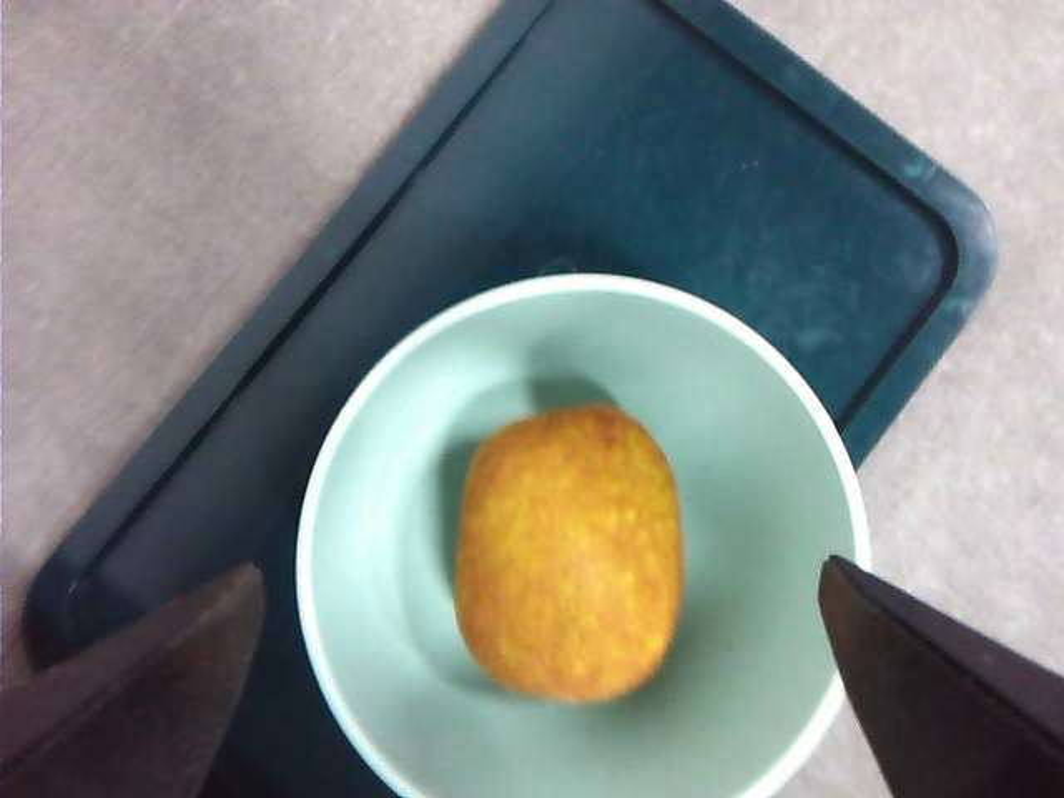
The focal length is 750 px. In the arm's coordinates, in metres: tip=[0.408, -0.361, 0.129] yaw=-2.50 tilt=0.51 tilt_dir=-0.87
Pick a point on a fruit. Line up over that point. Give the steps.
Fruit: at (571, 556)
Spot straight below the gripper: (556, 562)
Gap right in the image: about 0.003 m
Gap up in the image: about 0.002 m
Image right, in the arm's axes = (cos(yaw), sin(yaw)) = (cos(-2.50), sin(-2.50)) = (-0.801, -0.598)
Image up, in the arm's axes = (-sin(yaw), cos(yaw)) = (0.598, -0.801)
Move = gap right * image right + gap up * image up = 0.003 * (-0.801, -0.598) + 0.002 * (0.598, -0.801) = (-0.001, -0.003) m
Goal = tip + move = (0.408, -0.361) + (-0.001, -0.003) = (0.407, -0.364) m
Distance to move = sqrt((-0.001)^2 + (-0.003)^2) = 0.003 m
Lined up already (within 0.02 m)? 0.003 < 0.02, so yes
